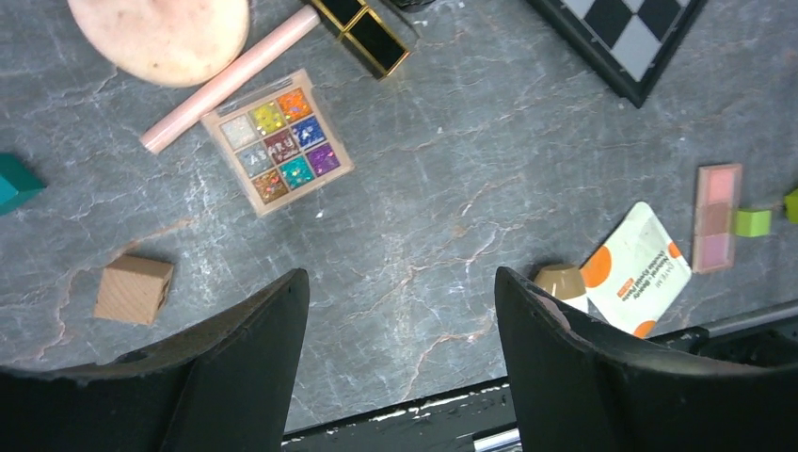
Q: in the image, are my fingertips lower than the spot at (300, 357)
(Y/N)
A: N
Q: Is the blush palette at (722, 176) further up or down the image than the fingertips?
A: up
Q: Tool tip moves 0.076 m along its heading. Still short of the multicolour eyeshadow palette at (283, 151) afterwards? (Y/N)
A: Y
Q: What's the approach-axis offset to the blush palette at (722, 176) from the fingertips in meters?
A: approx. 0.199 m
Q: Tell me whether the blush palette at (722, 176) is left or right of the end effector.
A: right
